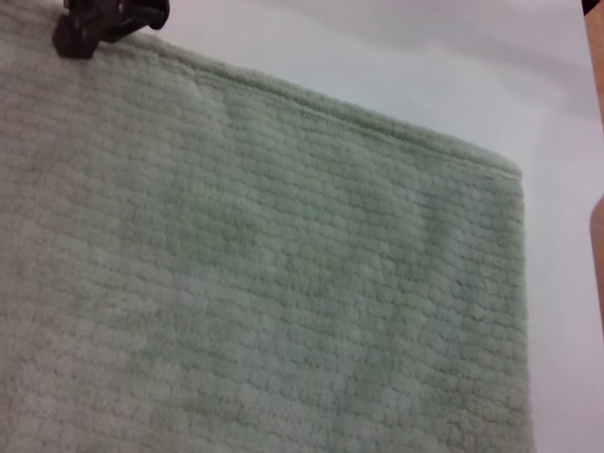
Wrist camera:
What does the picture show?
A pale green textured cloth lies flat on a white surface, with a dark object at the top left edge.

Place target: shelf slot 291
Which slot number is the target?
The target is slot 291.

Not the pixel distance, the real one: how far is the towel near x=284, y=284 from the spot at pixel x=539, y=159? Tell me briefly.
Roughly 0.220 metres.

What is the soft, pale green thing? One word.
Towel

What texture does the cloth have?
It has rows of small raised bumps, like a waffle or brick pattern.

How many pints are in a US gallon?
There are 8 pints in a US gallon.

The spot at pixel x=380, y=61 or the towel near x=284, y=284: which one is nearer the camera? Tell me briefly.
It looks like the towel near x=284, y=284 is nearer.

